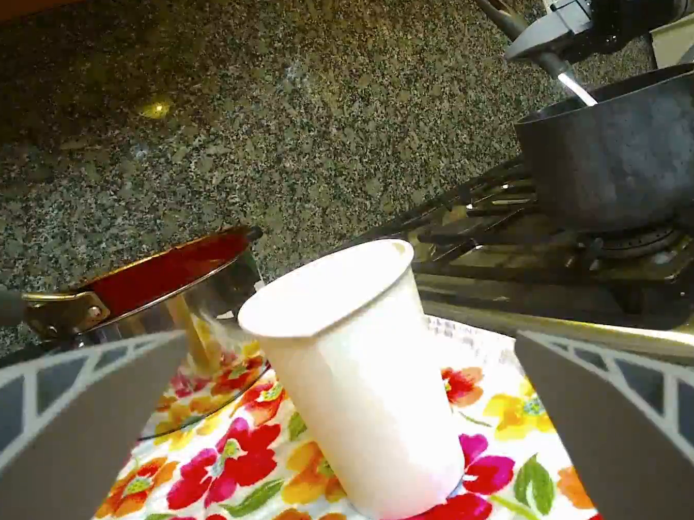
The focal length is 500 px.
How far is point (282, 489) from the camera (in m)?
0.263
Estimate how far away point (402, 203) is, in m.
0.815
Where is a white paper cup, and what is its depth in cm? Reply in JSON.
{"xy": [355, 376], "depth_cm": 19.0}
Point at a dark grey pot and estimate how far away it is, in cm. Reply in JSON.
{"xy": [620, 154], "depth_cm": 33.0}
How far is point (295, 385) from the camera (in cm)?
19.8
